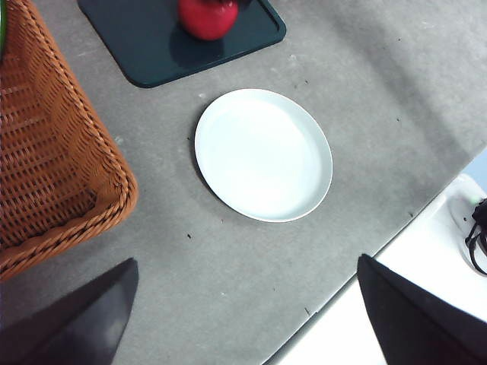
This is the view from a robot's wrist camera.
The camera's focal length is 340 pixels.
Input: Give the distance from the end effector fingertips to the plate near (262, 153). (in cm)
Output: 33.8 centimetres
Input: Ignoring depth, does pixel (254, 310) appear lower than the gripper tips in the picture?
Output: yes
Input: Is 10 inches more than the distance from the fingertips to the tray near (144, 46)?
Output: no
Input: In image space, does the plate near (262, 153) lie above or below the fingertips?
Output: above
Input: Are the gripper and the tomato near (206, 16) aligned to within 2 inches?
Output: no
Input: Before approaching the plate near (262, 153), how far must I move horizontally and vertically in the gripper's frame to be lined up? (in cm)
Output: 1.7 centimetres right; 5.2 centimetres down
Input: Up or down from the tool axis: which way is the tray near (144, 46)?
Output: up
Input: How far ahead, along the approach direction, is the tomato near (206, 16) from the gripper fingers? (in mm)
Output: 393 millimetres
